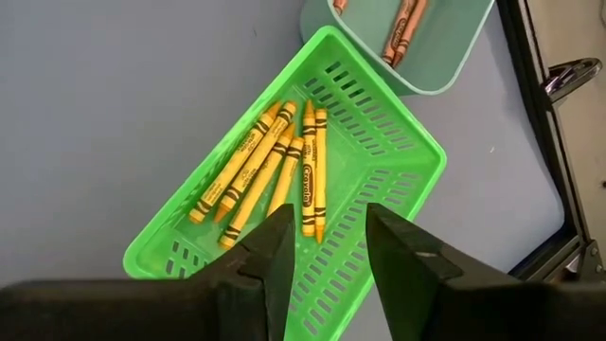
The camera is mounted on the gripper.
1. Figure out if the end effector must move up or down in its own image frame to point at the brown crayon at (x=396, y=34).
up
2. Say whether the green basket at (x=385, y=155) is left of the gripper.
no
3. Need depth of the green basket at (x=385, y=155) from the camera.
22.0 centimeters
4. What's the camera depth reading for the yellow crayon at (x=209, y=198)?
18.1 centimeters
